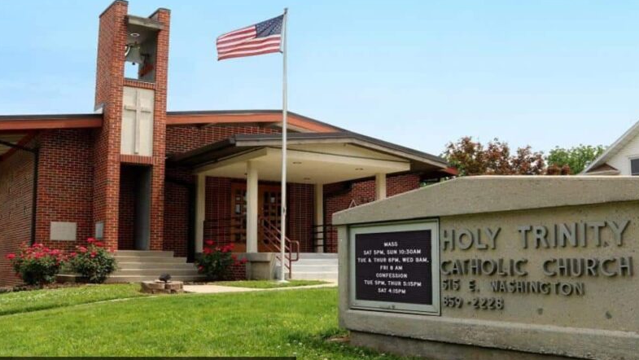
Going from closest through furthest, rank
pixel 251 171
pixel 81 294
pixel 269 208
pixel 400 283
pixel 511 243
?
1. pixel 511 243
2. pixel 400 283
3. pixel 81 294
4. pixel 251 171
5. pixel 269 208

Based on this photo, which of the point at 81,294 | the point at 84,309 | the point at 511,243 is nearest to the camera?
the point at 511,243

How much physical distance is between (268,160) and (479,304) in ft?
43.7

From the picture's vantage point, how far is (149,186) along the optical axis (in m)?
19.8

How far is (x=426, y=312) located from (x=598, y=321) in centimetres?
173

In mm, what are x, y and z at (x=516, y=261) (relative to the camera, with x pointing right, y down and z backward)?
(1626, 675, -5725)

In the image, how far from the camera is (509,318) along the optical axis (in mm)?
5751

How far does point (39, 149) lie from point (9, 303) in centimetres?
735

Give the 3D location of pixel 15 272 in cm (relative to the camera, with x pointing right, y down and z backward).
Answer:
(-817, 249, -1871)

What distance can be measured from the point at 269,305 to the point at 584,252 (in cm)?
619

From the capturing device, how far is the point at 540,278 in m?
5.54

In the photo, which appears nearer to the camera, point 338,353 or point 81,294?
point 338,353

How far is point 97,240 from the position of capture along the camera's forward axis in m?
18.8

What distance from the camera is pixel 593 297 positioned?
17.0 ft

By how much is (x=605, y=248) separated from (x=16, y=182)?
20.2 meters

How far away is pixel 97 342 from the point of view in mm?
7847

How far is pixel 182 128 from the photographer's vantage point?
2154cm

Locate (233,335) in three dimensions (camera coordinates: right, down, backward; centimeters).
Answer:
(-97, 176, -784)

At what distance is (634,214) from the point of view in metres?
4.98

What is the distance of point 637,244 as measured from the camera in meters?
4.94

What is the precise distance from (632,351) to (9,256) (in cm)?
1772

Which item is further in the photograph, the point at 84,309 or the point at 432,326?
the point at 84,309

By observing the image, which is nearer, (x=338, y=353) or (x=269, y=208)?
(x=338, y=353)
